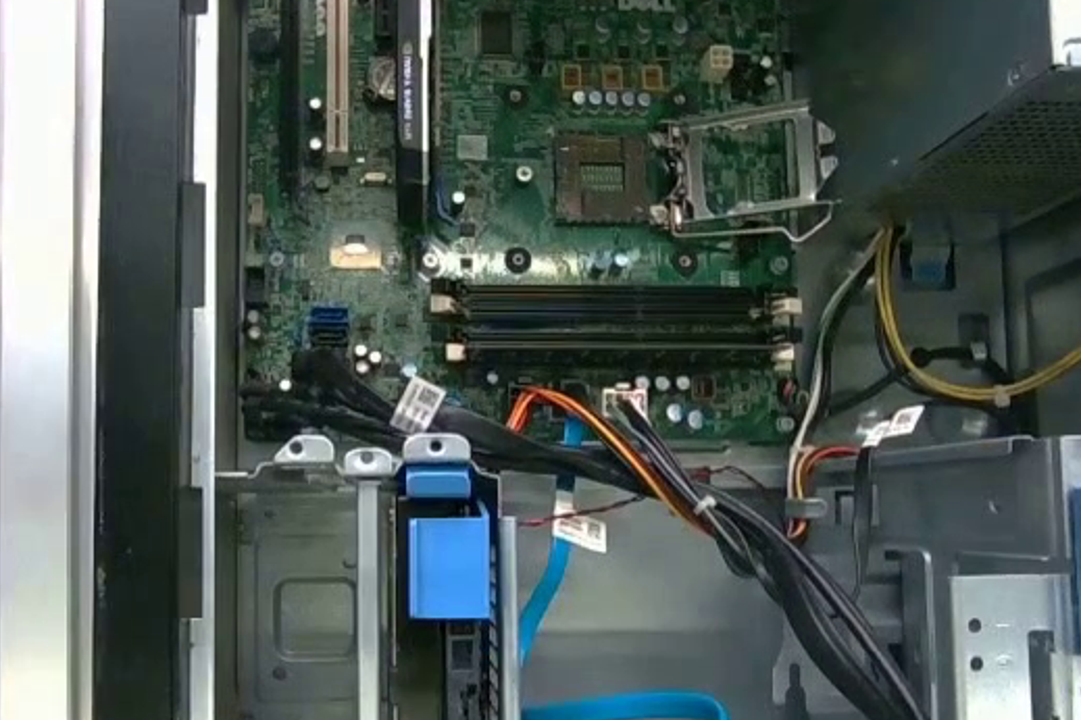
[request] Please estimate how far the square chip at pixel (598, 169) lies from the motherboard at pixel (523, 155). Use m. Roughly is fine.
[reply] 0.03 metres
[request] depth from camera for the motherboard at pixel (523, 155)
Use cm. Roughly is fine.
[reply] 37 centimetres
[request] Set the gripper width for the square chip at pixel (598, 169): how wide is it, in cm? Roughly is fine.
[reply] 4 centimetres
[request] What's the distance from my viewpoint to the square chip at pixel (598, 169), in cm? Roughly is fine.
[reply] 37 centimetres
